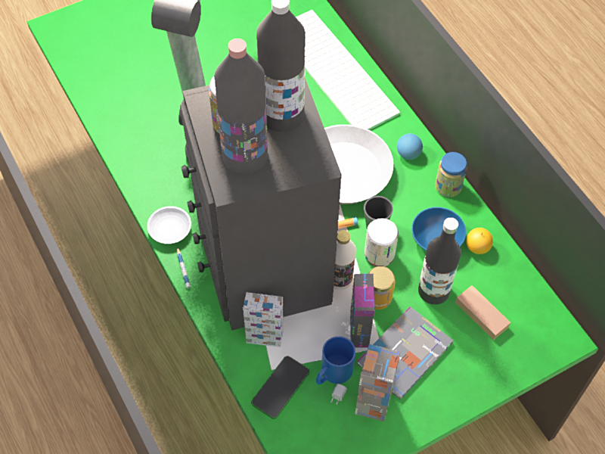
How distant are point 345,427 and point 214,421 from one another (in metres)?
0.77

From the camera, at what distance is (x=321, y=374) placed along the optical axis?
2159mm

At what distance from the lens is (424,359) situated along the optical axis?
7.381 ft

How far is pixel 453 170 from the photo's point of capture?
7.906ft

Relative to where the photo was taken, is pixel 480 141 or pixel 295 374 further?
pixel 480 141

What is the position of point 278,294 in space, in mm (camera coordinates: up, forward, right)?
(-151, 2217, -53)

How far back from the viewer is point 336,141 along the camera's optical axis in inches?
101.44

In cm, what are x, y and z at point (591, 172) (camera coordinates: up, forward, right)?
(18.4, 332.5, 97.1)

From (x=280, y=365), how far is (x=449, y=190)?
62.2 centimetres

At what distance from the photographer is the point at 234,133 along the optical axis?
5.852 ft

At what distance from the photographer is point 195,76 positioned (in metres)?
2.22

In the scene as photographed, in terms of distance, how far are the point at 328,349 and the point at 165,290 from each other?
0.98 meters

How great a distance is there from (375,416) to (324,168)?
0.61 meters

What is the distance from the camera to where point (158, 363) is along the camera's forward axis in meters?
2.95

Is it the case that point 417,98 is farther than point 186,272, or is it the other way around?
point 417,98

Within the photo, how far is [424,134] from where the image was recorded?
2.60m

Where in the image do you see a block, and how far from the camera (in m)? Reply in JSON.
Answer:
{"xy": [482, 312], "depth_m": 2.301}

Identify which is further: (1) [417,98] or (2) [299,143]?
(1) [417,98]

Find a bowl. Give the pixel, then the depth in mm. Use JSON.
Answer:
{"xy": [169, 225], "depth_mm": 2446}
